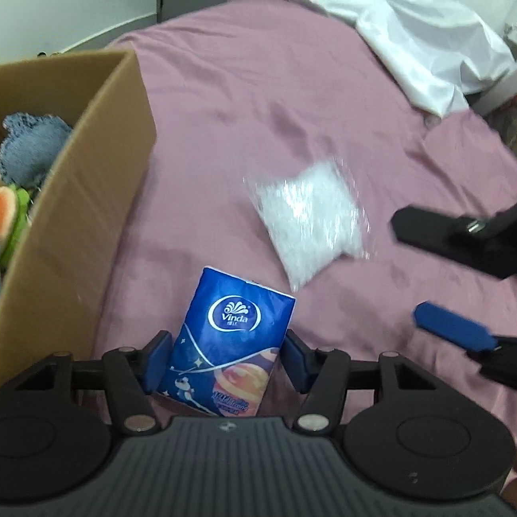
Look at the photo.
[request] Ignoring left and right, is the open brown cardboard box @ (70, 238) up or down from the blue plastic-wrapped tissue pack in the picture?
1) up
2) down
[reply] 1) up
[request] Suppose the fingers open to 0.03 meters. Is the blue plastic-wrapped tissue pack too wide to slip between them?
1) No
2) Yes
[reply] 2) Yes
[request] Vertically in the frame, which direction is the blue-grey fuzzy plush from the open brown cardboard box @ (70, 238): down or up?
1) down
2) up
[reply] 2) up
[request] With respect to the open brown cardboard box @ (70, 238), is the blue plastic-wrapped tissue pack on the right or the left as seen in the photo?
1) right
2) left
[reply] 1) right
[request] The blue plastic-wrapped tissue pack doesn't move. Which way, right or left, does the blue-grey fuzzy plush need to travel in the image to reach it?
1) left
2) right
[reply] 2) right
